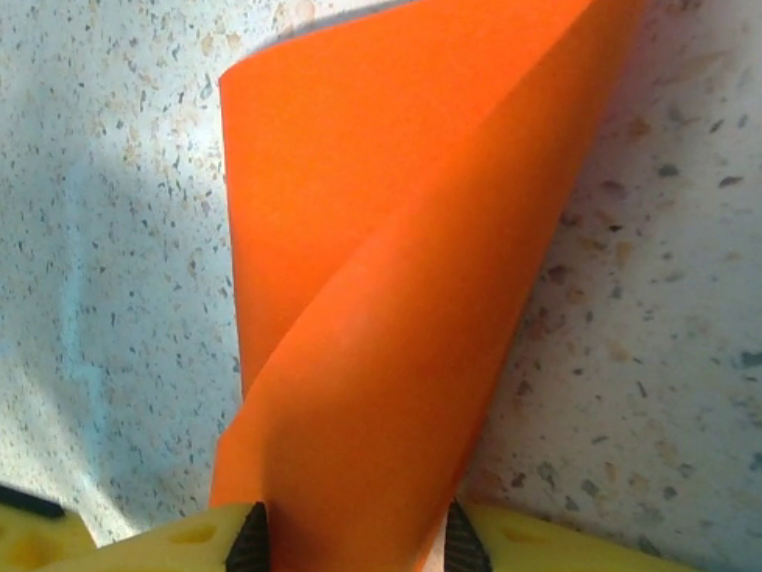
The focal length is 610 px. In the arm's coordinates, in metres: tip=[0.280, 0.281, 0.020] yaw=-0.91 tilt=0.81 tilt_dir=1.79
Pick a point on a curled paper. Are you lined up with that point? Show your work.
Curled paper: pixel (393, 286)
Where the gripper would land if lowered straight down: (357, 533)
Gap right in the image ≈ 0.011 m
Gap up in the image ≈ 0.039 m
Image right, in the arm's axes = (cos(yaw), sin(yaw)) = (cos(-0.91), sin(-0.91)) = (0.614, -0.790)
Image up, in the arm's axes = (-sin(yaw), cos(yaw)) = (0.790, 0.614)
Move = gap right × image right + gap up × image up = 0.011 × (0.614, -0.790) + 0.039 × (0.790, 0.614) = (0.038, 0.015) m
New position = tip + move = (0.280, 0.281) + (0.038, 0.015) = (0.318, 0.296) m
Length of the move = √(0.038² + 0.015²) = 0.041 m
Lined up (within 0.02 m)? 0.041 ≥ 0.02, so no
